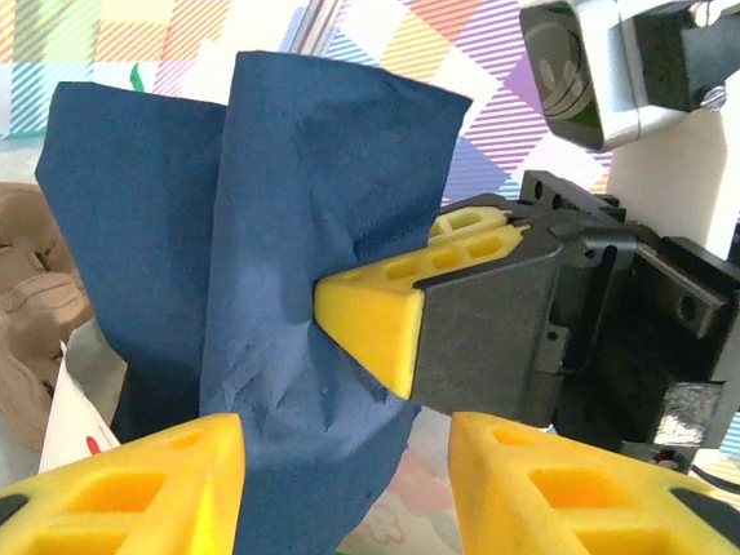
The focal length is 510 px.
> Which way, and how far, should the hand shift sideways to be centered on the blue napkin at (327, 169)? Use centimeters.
0.5 cm to the left
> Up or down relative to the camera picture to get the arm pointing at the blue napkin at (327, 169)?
up
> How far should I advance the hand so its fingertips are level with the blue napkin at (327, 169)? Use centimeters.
roughly 6.8 cm
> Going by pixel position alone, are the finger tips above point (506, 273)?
no
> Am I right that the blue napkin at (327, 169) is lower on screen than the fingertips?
no
